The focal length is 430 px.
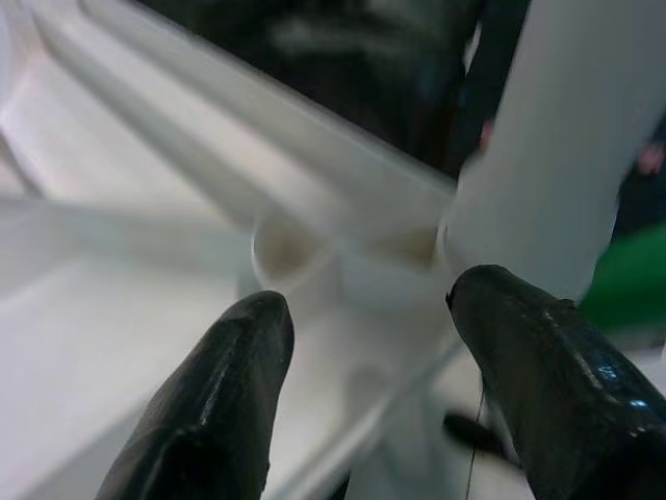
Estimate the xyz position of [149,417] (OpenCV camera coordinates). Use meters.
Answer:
(-0.027, 0.024, 0.060)

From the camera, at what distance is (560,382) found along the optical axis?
6.2cm

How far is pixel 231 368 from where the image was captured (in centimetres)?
6.6

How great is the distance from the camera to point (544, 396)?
6.4 centimetres

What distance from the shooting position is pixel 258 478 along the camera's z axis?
78 millimetres

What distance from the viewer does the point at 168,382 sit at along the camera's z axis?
65 mm

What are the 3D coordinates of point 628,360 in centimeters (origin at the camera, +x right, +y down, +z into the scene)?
(4.5, 1.7, 6.6)

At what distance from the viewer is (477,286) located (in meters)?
0.09

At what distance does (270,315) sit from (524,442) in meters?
0.05

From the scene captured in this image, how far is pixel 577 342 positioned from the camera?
0.07 metres

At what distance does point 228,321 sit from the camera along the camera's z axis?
0.08m

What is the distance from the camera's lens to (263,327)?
7.7 centimetres

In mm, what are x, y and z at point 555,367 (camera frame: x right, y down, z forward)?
(33, 17, 64)
